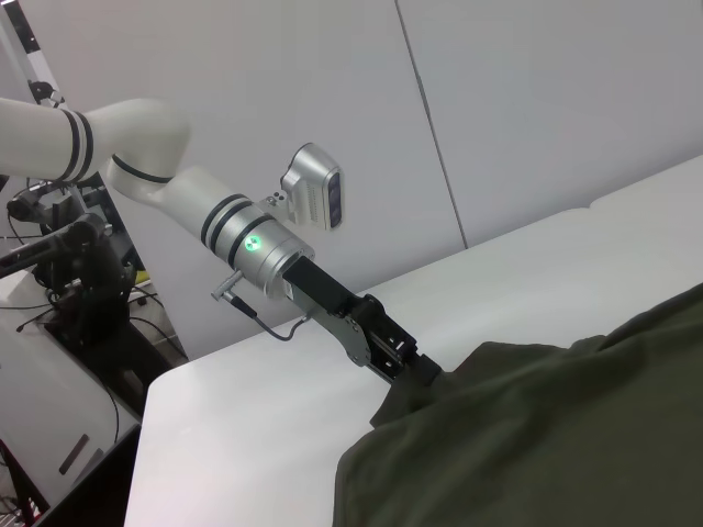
**Which is closer to the camera if you compare point (554, 457) and point (569, 287)? Return JSON.**
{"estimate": "point (554, 457)"}

**Which is closer to the camera if you compare point (587, 42) and point (49, 339)? Return JSON.**
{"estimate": "point (587, 42)"}

**Which is closer to the camera if you compare point (617, 126) and point (56, 460)? Return JSON.**
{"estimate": "point (617, 126)"}

